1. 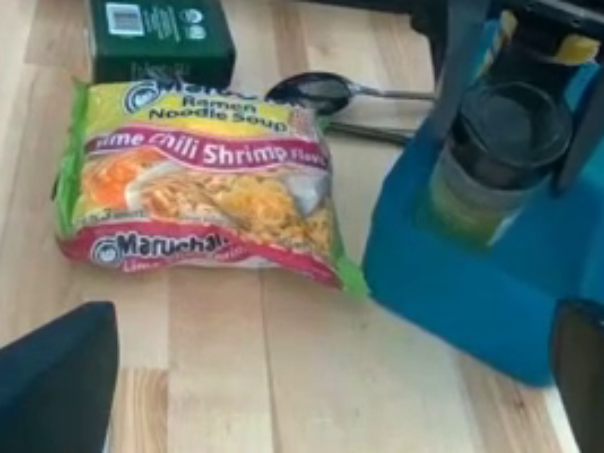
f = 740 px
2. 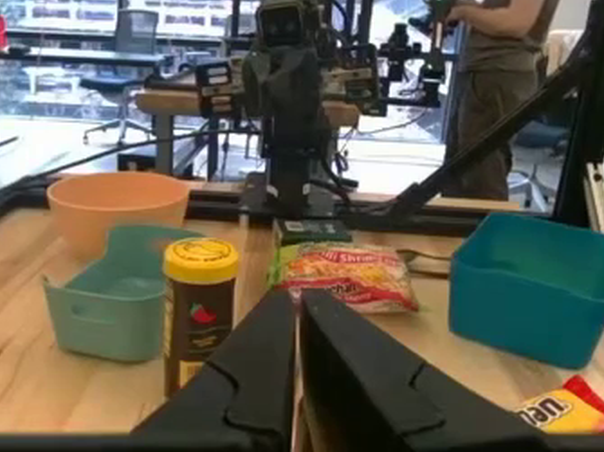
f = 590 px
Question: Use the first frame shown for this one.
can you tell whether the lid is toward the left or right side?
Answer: right

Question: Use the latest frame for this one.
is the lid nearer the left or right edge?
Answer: left

